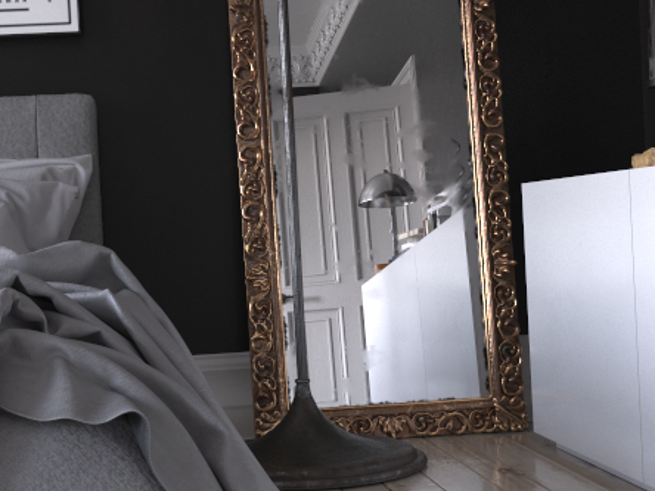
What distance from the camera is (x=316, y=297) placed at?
15.5 ft

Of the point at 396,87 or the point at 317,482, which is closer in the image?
the point at 317,482

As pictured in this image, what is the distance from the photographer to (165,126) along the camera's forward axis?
15.7 feet

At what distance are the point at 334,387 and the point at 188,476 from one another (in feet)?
8.59

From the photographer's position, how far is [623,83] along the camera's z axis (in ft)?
16.6

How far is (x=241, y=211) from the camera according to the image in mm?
4691

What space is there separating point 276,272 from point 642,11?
1.72 m

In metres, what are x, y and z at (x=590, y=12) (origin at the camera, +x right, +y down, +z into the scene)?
(0.99, -0.88, 5.05)

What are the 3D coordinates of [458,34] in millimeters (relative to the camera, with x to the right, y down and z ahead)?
(476, -776, 4881)

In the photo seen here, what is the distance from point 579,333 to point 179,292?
1539mm

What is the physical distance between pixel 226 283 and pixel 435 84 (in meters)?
1.06

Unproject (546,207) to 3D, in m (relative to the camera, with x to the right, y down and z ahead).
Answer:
(0.69, -0.12, 4.22)

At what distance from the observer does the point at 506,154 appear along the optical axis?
16.4 ft

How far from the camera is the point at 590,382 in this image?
12.8ft

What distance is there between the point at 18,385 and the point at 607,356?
2.12 meters

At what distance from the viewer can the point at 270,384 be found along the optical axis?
466 cm

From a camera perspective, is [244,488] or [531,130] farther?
[531,130]

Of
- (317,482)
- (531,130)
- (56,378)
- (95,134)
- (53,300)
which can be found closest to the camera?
(56,378)

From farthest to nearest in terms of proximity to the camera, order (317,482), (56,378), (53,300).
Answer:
(317,482) → (53,300) → (56,378)

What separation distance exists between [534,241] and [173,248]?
1.33 meters

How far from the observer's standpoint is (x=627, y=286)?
3597 mm

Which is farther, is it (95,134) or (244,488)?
(95,134)

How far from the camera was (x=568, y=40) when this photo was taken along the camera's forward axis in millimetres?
5041
